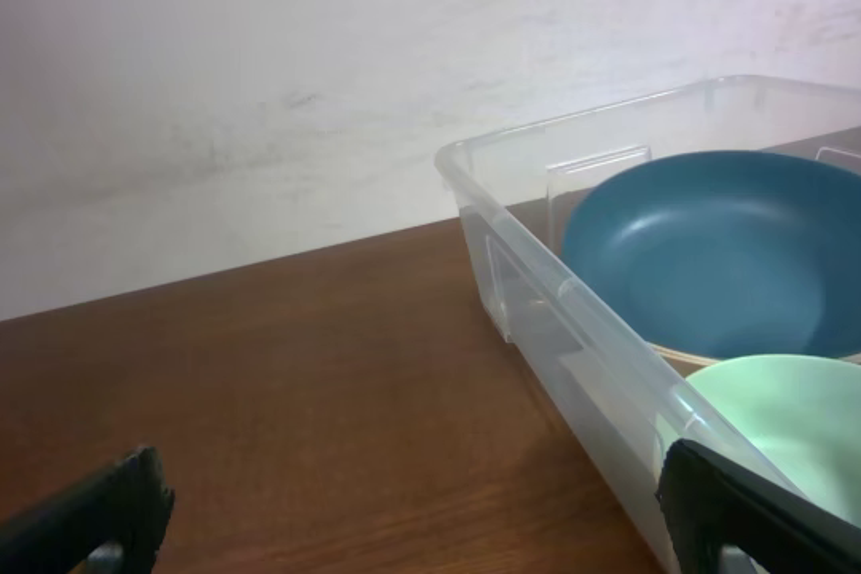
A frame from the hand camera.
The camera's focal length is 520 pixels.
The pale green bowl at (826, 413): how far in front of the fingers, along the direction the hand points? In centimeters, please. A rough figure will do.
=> 11 centimeters
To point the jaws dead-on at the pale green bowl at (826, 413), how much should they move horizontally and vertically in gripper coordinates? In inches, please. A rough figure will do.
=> right by 7 inches, then down by 3 inches
